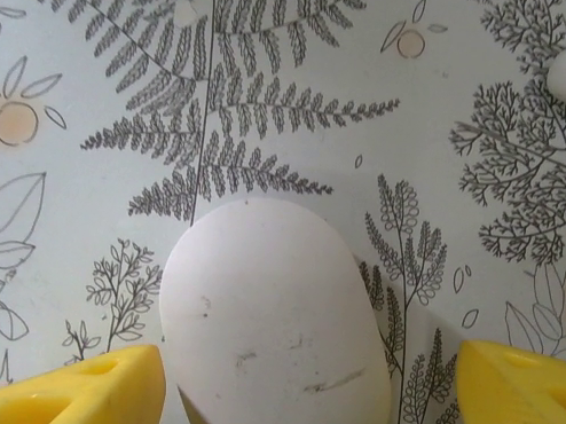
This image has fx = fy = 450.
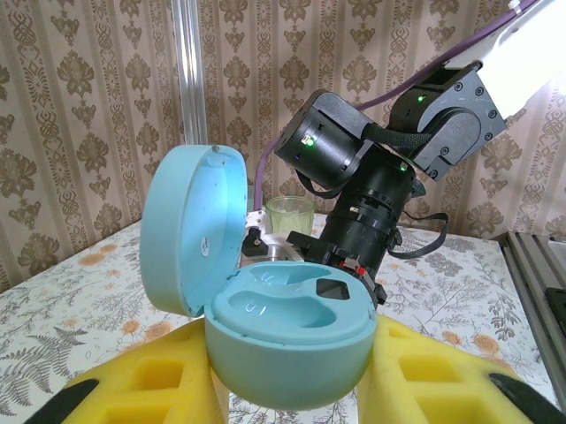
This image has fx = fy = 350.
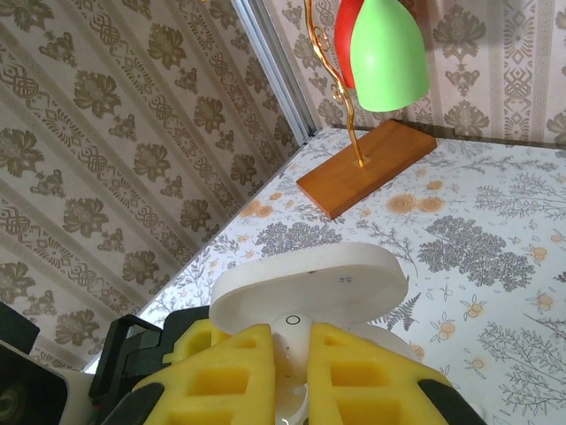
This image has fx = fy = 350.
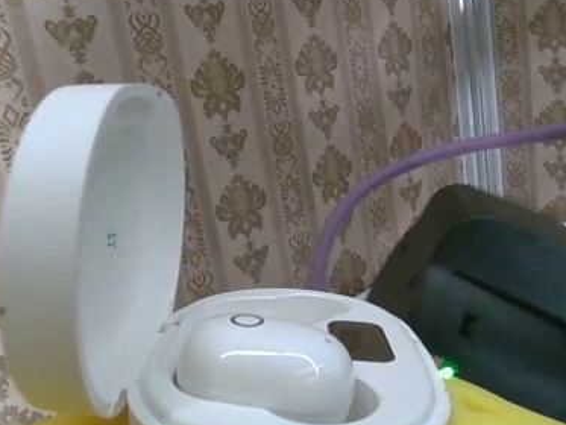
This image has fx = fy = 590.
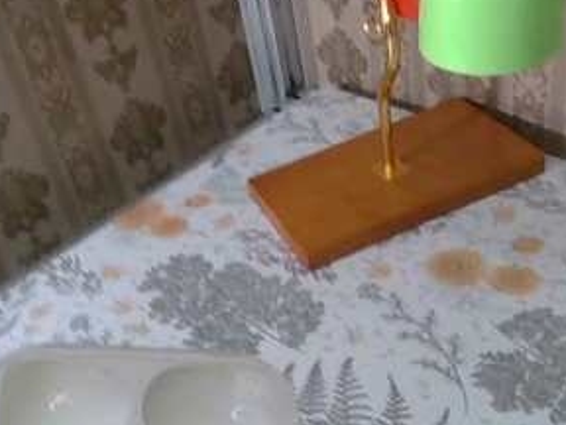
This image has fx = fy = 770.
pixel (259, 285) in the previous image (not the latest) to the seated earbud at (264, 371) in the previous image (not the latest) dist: 63 centimeters.
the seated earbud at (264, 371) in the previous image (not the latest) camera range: 6 centimeters.
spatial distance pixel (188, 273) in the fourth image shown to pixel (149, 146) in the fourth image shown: 55 centimeters.
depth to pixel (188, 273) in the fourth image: 63 centimeters.
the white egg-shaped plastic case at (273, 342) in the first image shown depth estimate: 9 centimeters.
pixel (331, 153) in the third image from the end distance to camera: 67 centimeters.
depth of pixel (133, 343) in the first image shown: 11 centimeters.
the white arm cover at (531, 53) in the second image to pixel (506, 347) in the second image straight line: 33 centimeters.
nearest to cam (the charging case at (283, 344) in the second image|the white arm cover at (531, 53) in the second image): The charging case.
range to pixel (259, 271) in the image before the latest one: 68 centimeters.
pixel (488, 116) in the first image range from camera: 11 centimeters.
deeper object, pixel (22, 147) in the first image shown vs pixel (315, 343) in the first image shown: Pixel (22, 147) in the first image shown.
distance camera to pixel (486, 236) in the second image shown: 71 centimeters.
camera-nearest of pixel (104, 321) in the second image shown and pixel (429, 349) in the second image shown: Pixel (429, 349) in the second image shown.
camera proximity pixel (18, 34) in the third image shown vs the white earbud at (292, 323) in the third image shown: The white earbud at (292, 323) in the third image shown.
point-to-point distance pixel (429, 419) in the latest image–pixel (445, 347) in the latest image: 6 centimeters.
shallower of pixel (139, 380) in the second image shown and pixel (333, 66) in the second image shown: Pixel (139, 380) in the second image shown.
